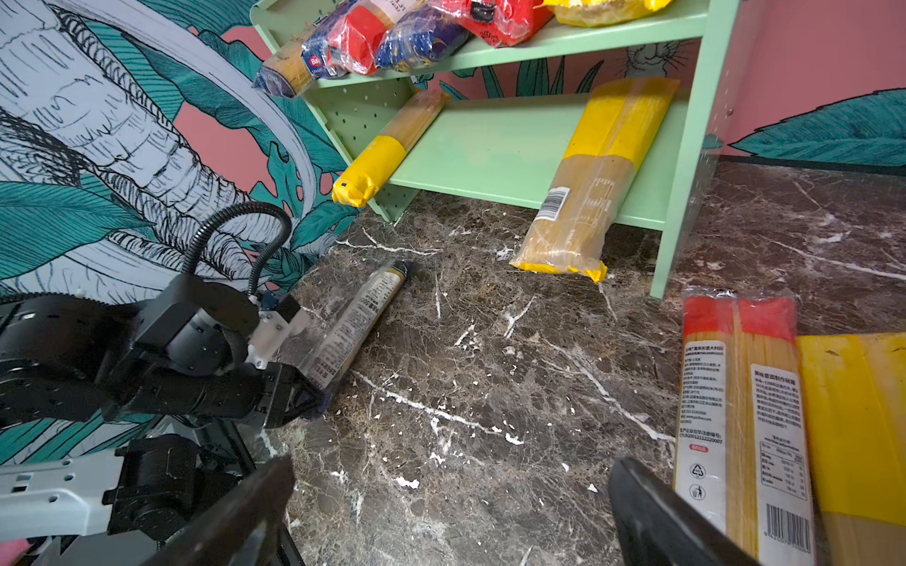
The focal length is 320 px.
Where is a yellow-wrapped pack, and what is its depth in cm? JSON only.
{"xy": [375, 163], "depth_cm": 49.9}
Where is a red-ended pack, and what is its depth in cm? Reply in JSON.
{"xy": [505, 22], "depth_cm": 22.5}
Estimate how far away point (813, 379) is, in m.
0.27
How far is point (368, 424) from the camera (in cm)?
43.7
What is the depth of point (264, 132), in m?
0.61
